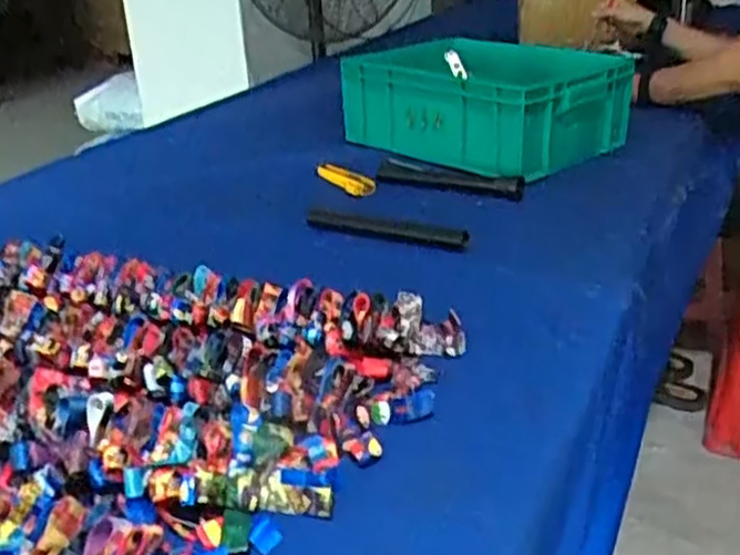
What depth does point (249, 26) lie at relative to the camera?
216.0 centimetres

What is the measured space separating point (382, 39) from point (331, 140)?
1.073 m

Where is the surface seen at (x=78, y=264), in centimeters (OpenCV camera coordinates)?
(-33.2, -1.5, 93.2)

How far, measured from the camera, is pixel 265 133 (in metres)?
1.483

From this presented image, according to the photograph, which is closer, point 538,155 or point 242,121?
point 538,155

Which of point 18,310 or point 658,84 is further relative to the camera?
point 658,84

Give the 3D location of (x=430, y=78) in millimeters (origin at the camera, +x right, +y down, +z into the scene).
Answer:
(95, -315, 1285)

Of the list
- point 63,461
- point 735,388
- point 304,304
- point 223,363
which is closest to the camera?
point 63,461

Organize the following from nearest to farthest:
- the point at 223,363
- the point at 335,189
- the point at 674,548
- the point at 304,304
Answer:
the point at 223,363 < the point at 304,304 < the point at 335,189 < the point at 674,548

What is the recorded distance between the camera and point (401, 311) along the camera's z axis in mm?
778

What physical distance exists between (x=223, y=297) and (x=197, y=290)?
0.119 ft

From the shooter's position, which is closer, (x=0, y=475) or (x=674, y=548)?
(x=0, y=475)

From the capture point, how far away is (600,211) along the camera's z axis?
1259 mm

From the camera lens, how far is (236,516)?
0.582 m

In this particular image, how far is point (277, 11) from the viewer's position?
2.137 metres

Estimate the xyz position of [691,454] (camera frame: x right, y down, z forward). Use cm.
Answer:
(66.7, 36.7, 168.3)

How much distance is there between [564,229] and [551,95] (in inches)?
7.94

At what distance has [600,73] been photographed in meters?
1.247

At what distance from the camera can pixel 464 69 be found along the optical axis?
1.441m

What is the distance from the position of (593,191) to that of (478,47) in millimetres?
337

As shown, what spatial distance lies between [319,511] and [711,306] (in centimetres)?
207.9

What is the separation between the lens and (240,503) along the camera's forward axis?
1.928 feet

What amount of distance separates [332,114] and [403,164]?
0.839 ft
